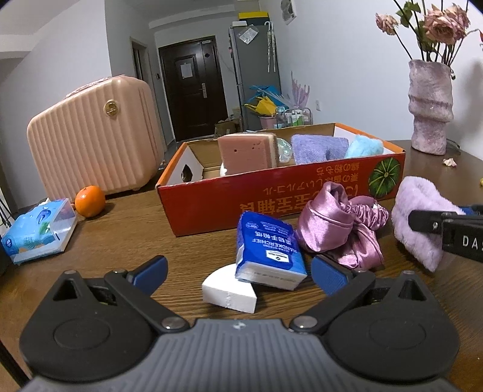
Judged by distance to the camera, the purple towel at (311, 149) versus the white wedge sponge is farther.
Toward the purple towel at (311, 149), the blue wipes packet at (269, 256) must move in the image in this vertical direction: up.
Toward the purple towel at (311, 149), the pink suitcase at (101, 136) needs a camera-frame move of 36.3 cm to the right, 4.8 cm down and 5.2 cm back.
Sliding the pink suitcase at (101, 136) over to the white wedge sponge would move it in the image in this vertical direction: down.
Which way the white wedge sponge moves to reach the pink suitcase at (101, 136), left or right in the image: left.
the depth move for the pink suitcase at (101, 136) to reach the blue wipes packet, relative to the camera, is closer
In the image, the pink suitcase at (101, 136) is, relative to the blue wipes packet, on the left.
